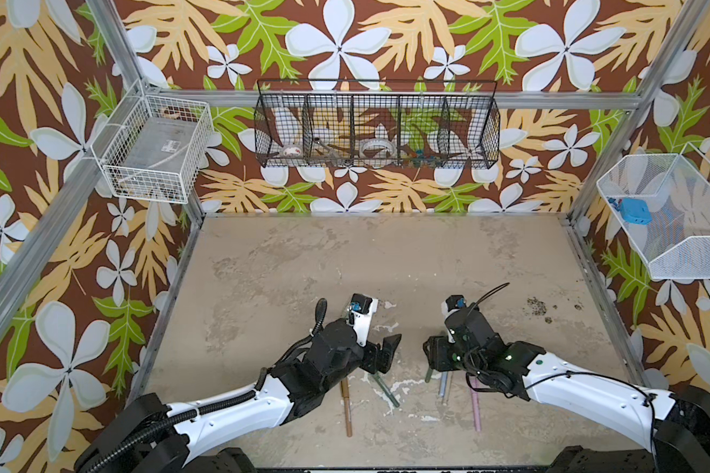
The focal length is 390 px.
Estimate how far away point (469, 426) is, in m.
0.840
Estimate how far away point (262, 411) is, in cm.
54.6
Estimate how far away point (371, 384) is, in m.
0.896
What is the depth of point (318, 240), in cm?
116.6
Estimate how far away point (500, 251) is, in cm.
113.8
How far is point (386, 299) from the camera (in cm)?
103.5
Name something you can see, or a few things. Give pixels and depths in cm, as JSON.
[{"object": "blue object in basket", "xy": [634, 211], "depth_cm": 86.7}]
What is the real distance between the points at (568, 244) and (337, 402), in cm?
80.7
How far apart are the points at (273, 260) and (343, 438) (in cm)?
51.8
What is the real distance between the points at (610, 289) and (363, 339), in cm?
79.1
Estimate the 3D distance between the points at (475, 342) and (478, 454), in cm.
30.3
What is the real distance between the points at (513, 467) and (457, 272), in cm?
48.8
